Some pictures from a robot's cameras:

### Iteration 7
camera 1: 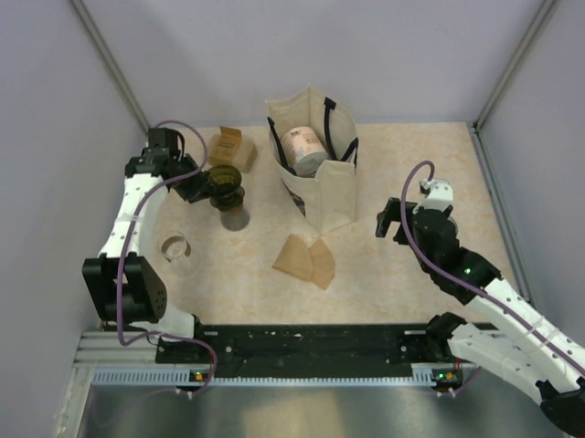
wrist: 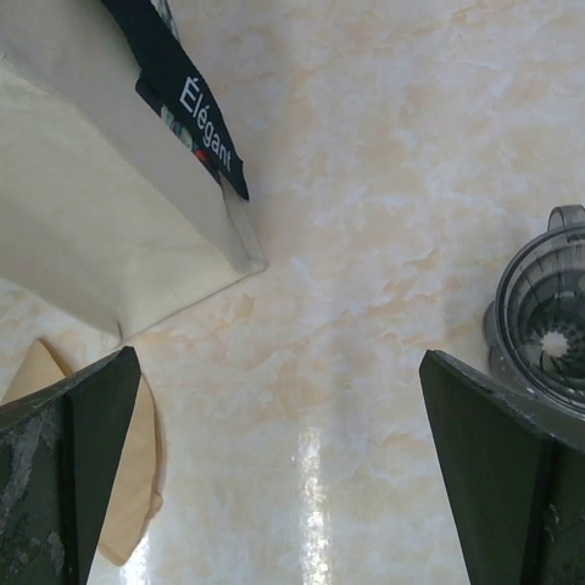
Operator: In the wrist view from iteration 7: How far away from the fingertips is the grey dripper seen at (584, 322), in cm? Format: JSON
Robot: {"result_cm": 24.2}

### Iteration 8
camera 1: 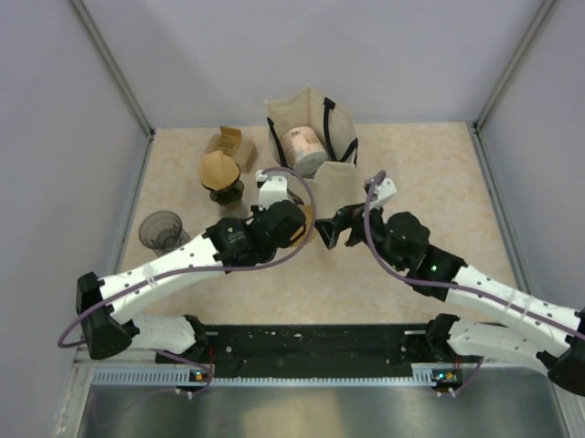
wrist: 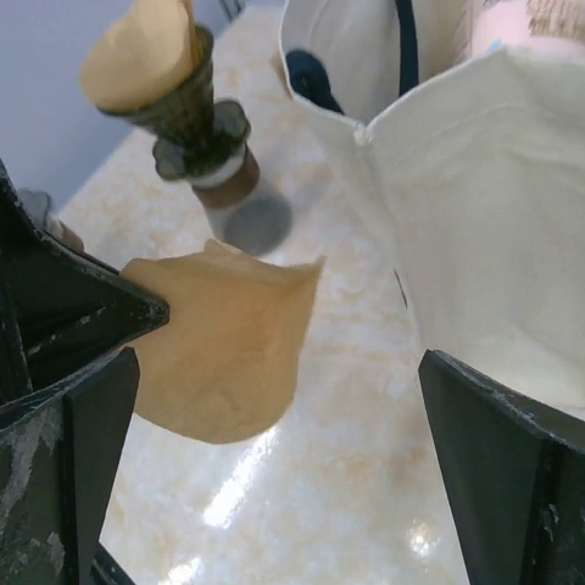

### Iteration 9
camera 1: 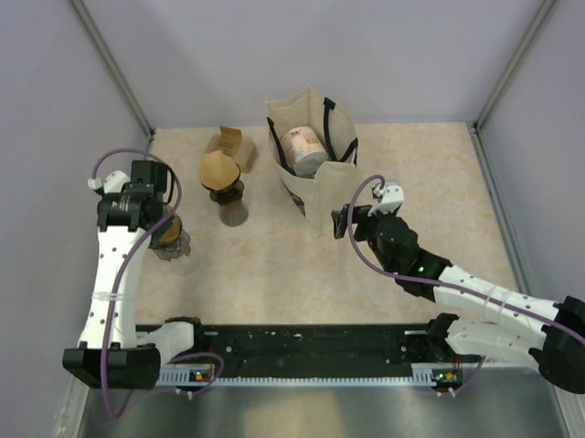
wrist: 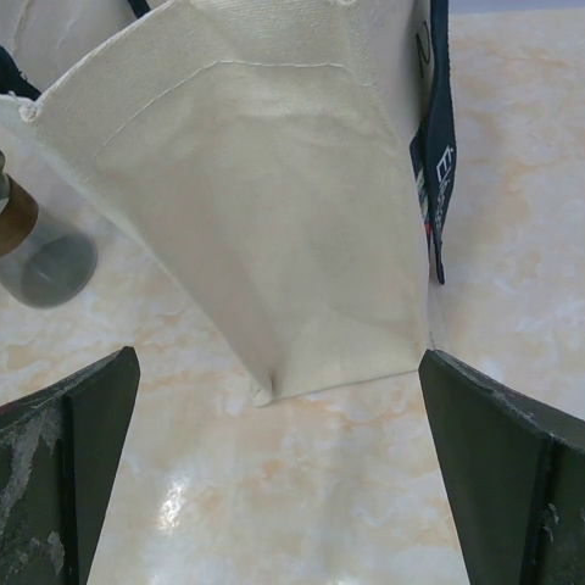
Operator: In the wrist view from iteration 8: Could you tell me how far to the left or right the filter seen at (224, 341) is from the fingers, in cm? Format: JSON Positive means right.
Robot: {"right_cm": -2.8}
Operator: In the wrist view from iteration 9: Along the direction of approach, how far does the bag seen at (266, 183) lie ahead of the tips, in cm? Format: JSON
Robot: {"result_cm": 10.7}
